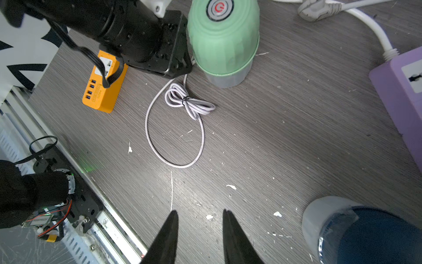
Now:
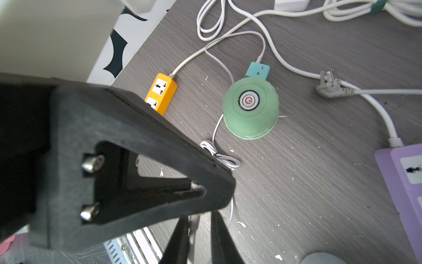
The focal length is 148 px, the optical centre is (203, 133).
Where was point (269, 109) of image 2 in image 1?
[246, 14]
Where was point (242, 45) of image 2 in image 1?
out of view
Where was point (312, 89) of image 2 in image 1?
[293, 15]
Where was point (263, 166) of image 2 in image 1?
[248, 115]
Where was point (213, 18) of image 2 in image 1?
out of view
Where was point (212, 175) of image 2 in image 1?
moved
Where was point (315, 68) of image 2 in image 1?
out of view
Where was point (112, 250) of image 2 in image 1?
[80, 254]
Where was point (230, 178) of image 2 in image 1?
moved
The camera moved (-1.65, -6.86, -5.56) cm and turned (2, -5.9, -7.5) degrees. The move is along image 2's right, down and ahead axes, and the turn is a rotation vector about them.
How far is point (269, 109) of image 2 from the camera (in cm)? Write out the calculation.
In image 1: (246, 14)
Lens distortion: small, but non-square pixels can throw off triangulation
Depth ≈ 20.1 cm
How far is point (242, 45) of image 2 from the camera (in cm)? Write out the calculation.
In image 1: out of view, so can't triangulate
Depth ≈ 34.7 cm
